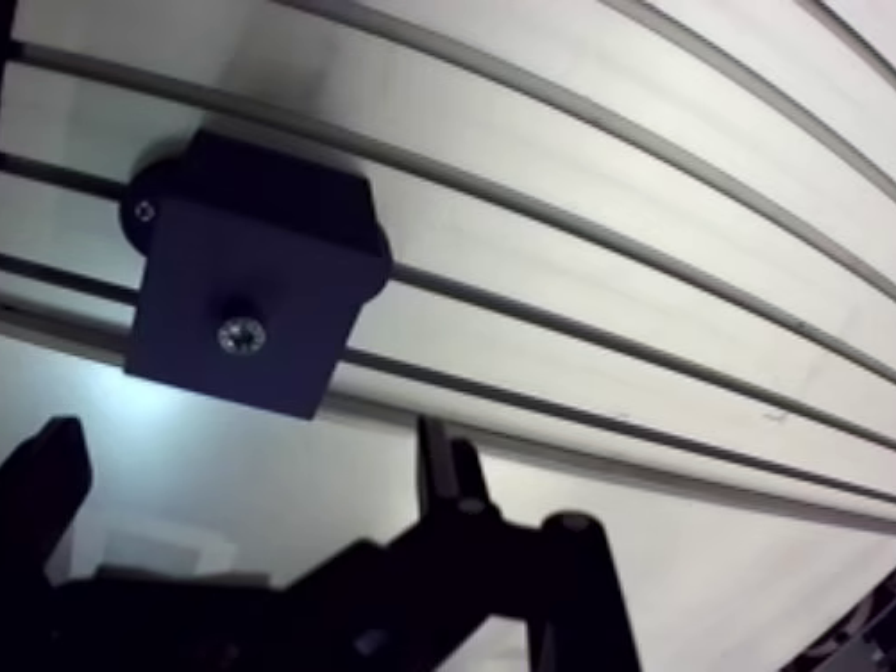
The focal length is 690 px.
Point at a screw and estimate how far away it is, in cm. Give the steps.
Pixel: (242, 333)
Endpoints: (219, 336), (265, 336)
Apparent size = 265 - 219 = 46 px
Real size: about 1.6 cm
Depth = focal length * real size / apparent size = 690 * 1.6 / 46 = 24.0 cm
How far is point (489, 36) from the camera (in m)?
0.245
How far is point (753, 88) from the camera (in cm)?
26.4
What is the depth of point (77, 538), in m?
0.381
